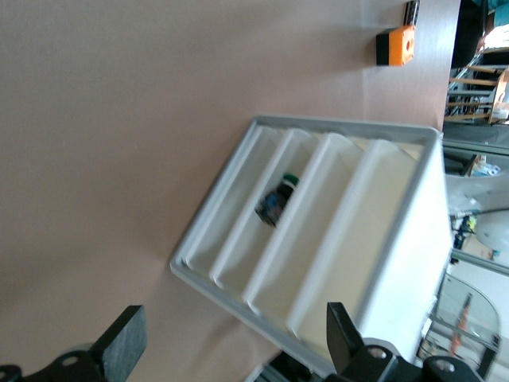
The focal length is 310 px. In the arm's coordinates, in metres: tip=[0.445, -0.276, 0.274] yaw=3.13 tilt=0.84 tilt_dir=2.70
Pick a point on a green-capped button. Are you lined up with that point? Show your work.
Green-capped button: pixel (278, 200)
Going straight down, the gripper lands at: (70, 185)
Gap right in the image ≈ 0.231 m
Gap up in the image ≈ -0.062 m
Image right, in the arm's axes = (cos(yaw), sin(yaw)) = (cos(3.13), sin(3.13)) = (-1.000, 0.012)
Image up, in the arm's axes = (-sin(yaw), cos(yaw)) = (-0.012, -1.000)
Move = gap right × image right + gap up × image up = 0.231 × (-1.000, 0.012) + (-0.062) × (-0.012, -1.000) = (-0.230, 0.065) m
New position = tip + move = (0.445, -0.276) + (-0.230, 0.065) = (0.215, -0.211) m
Distance to move = √((-0.230)² + 0.065²) = 0.239 m
Lined up (within 0.02 m)? 0.239 ≥ 0.02, so no
